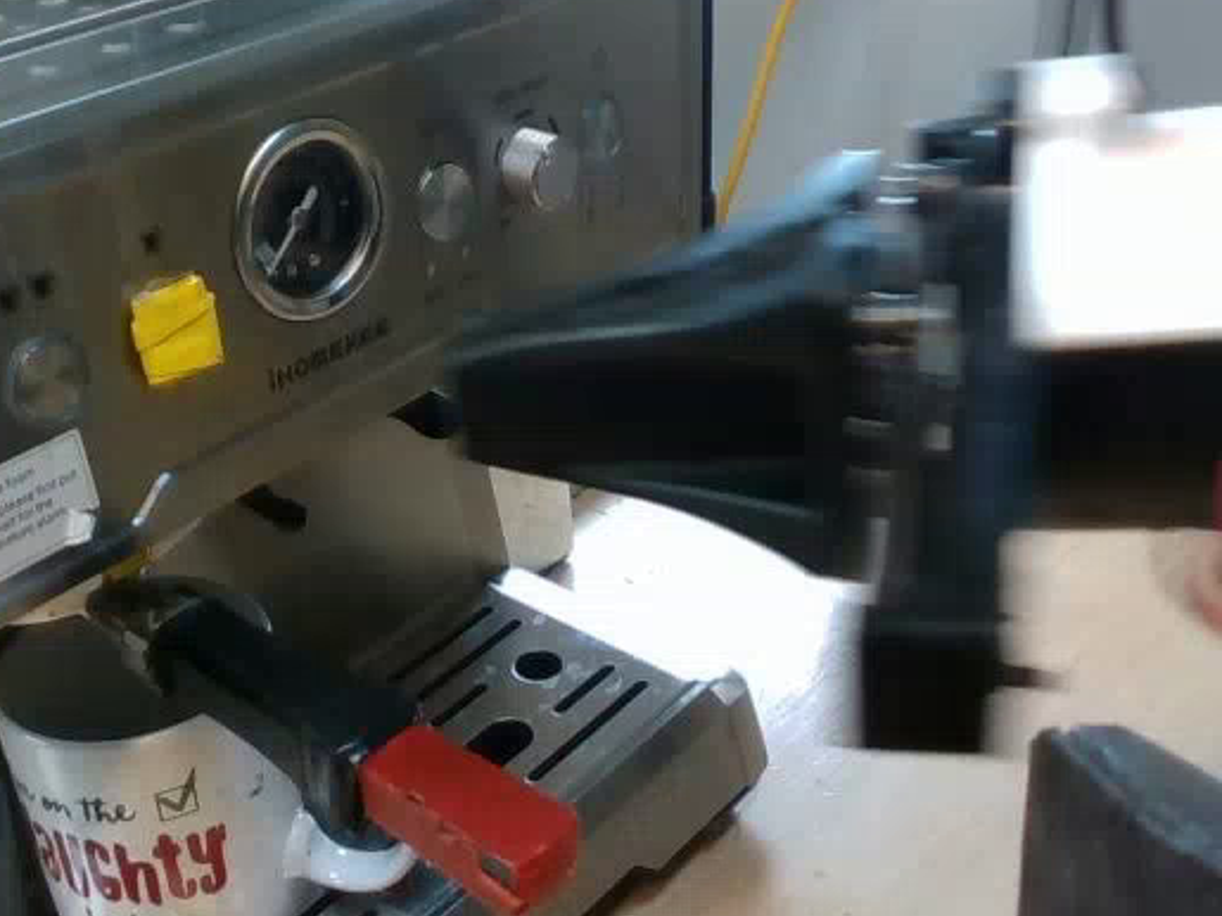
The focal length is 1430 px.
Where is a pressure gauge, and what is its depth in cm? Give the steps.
Location: (312, 188)
Opposite edges: (309, 122), (309, 319)
Apparent span = 319 − 122 = 197 px
Real span ≈ 4.5 cm
Distance from the camera = focal length × real span / apparent span = 1430 × 4.5 / 197 = 32.7 cm
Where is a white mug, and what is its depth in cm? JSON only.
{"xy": [181, 848], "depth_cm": 41.0}
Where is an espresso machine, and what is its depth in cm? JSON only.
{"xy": [1, 153], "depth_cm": 26.8}
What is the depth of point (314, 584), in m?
0.519
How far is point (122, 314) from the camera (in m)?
0.299
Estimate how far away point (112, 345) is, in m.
0.300
